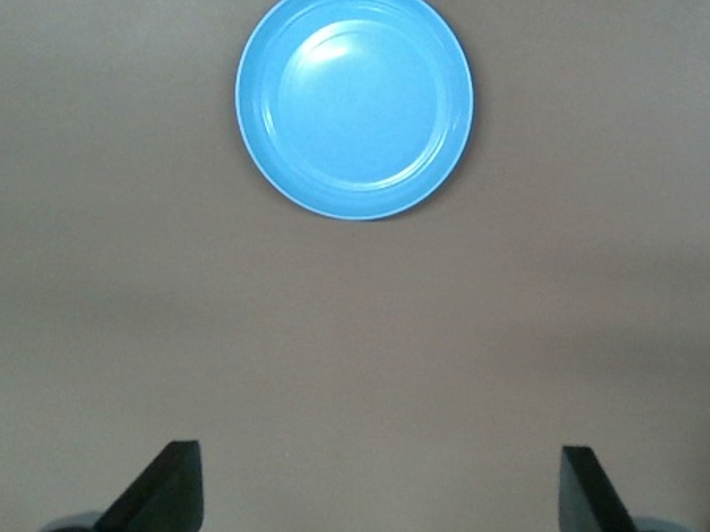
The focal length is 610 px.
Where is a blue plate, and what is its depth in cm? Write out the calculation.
Position in the image: (354, 81)
Edge pixels: (235, 98), (472, 98)
Apparent size = 472 - 235 = 237 px
True size ~ 19.9 cm
Depth = focal length * true size / apparent size = 610 * 19.9 / 237 = 51.2 cm
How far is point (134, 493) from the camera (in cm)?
12.3
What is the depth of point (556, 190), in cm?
54.2
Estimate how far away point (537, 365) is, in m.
0.578
